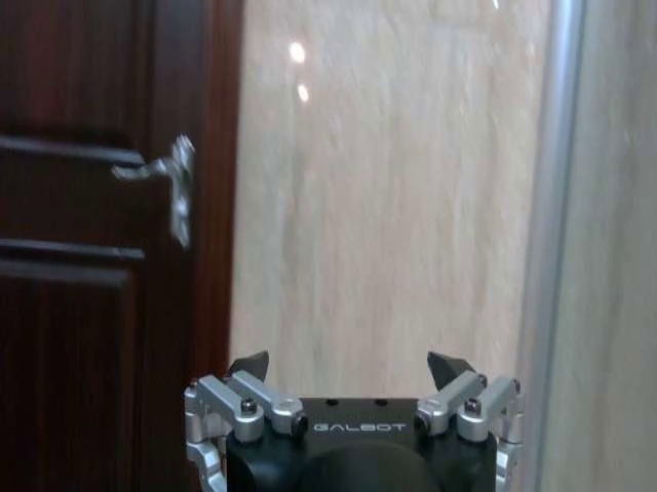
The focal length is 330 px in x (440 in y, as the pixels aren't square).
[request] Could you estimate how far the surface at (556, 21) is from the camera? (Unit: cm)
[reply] 52.4
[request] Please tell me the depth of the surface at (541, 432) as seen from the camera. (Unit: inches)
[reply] 22.4
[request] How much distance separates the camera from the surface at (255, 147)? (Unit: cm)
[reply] 52.1
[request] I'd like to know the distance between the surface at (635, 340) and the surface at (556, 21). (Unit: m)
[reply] 0.439
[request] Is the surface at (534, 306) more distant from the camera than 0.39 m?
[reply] Yes.
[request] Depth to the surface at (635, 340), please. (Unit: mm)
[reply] 590
